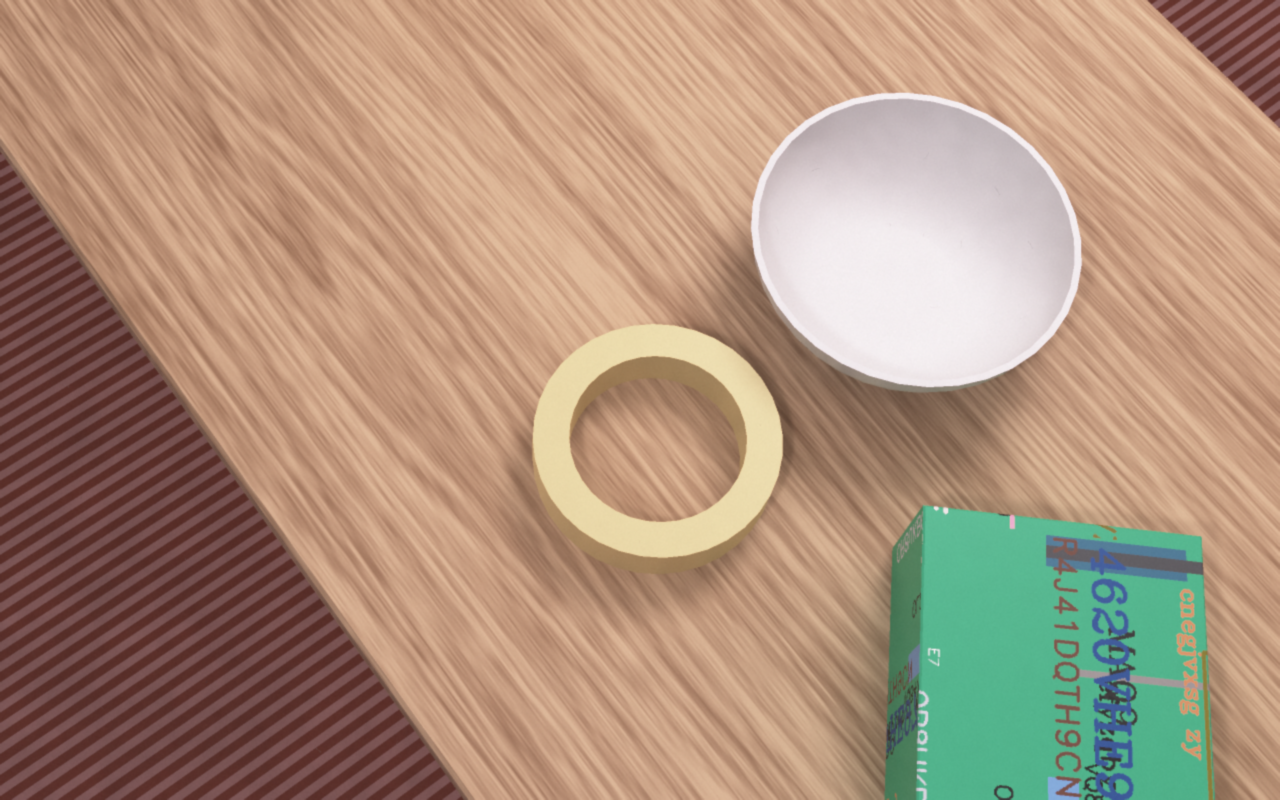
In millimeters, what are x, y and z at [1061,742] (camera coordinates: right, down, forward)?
(159, 129, 589)

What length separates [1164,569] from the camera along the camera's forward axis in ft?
2.030

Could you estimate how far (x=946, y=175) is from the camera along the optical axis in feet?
2.401

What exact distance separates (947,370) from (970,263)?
63 millimetres

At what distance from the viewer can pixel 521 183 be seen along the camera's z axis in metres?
0.735

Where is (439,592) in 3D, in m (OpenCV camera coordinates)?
(-0.084, 0.081, 0.656)

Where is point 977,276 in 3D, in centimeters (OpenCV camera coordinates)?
(15.7, -5.8, 72.6)

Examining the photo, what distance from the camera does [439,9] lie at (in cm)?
77.0

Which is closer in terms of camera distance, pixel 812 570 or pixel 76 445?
pixel 812 570

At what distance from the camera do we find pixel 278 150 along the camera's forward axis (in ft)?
2.405

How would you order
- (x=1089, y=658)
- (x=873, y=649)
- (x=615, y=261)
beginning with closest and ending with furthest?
(x=1089, y=658) → (x=873, y=649) → (x=615, y=261)

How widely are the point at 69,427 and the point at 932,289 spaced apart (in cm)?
85.1

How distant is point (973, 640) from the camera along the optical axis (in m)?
0.602

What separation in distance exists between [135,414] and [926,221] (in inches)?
32.00

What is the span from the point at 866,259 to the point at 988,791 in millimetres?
258

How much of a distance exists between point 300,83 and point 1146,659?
46.2 cm

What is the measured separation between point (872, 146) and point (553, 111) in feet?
0.504

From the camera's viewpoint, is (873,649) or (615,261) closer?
(873,649)

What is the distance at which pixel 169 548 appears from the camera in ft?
4.176

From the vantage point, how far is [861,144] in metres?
0.725

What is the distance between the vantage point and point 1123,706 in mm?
596

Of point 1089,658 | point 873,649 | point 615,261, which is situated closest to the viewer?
point 1089,658

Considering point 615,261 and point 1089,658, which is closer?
point 1089,658
